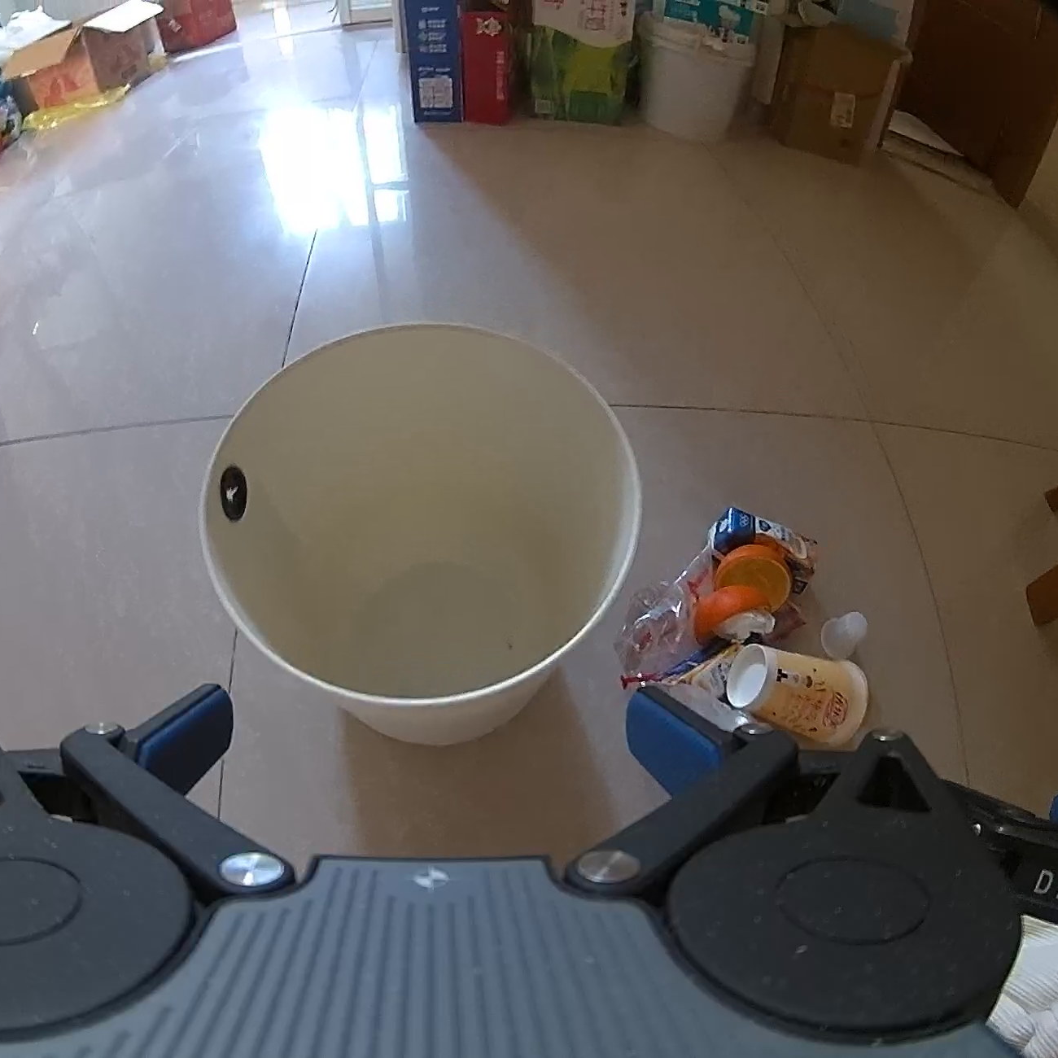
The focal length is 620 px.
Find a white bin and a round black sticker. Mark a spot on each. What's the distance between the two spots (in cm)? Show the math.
White bin: pixel (421, 528), depth ≈ 54.3 cm
Round black sticker: pixel (231, 491), depth ≈ 35.2 cm
Gap in the image plane ≈ 10.9 cm
Depth gap = 54.3 − 35.2 = 19.1 cm
Total distance = √(gap in the image plane² + depth gap²) = √(10.9² + 19.1²) = 22.0 cm
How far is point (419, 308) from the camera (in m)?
0.778
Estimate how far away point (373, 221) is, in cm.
88.7
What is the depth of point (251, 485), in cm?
37.8
